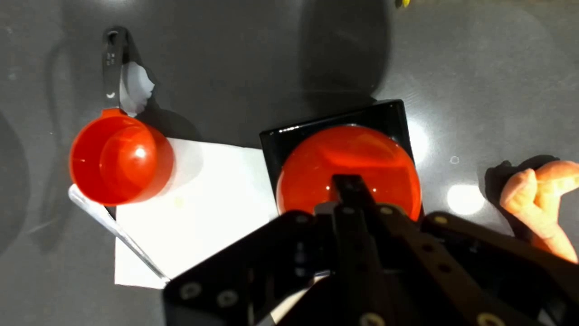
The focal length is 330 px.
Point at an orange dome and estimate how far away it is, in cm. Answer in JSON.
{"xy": [348, 150], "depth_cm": 19.2}
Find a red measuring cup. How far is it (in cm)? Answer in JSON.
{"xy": [121, 159], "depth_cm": 30.1}
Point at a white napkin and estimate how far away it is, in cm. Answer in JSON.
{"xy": [214, 204], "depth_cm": 30.6}
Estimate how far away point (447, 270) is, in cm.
8.8
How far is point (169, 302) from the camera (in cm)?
8.0
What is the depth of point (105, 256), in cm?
32.9
